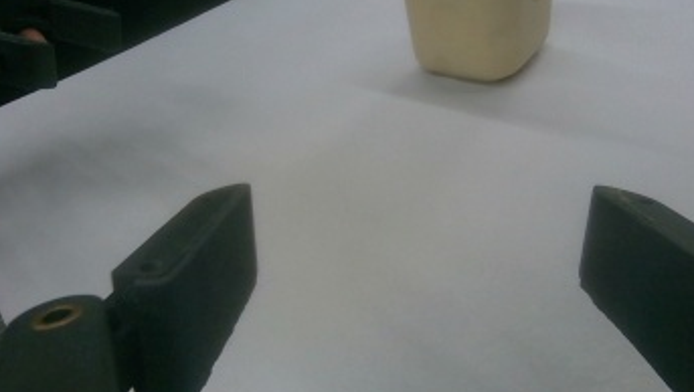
Of the point at 282,1 and the cup at 476,3, the one farther from the camera is the point at 282,1.
In this image, the depth of the point at 603,41 is roughly 31 cm.
The depth at the point at 150,211 is 28 cm.
Comparing the point at 624,13 with the point at 43,350, the nearer to the camera is the point at 43,350.
The depth of the point at 664,95 is 25 cm.
In camera coordinates, the point at 51,205 has a depth of 32 cm.
distance from the point at 43,350 to the cup at 476,3 is roughly 27 cm
